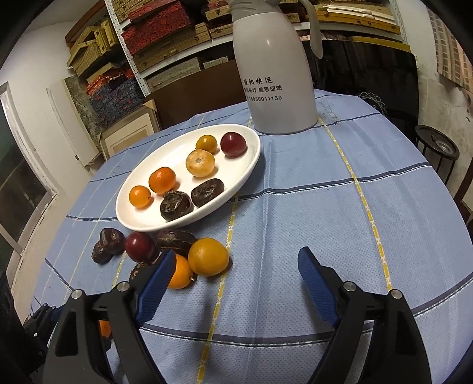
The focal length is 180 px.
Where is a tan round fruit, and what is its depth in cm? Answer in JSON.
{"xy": [199, 162], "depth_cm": 25.3}
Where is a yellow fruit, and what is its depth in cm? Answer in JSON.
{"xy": [207, 258], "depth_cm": 14.9}
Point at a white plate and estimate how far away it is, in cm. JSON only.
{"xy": [233, 172], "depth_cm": 26.1}
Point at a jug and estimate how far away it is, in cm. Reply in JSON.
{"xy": [270, 53], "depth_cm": 21.7}
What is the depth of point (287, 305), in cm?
12.7
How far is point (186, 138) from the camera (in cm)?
36.4
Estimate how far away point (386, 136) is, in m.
0.212
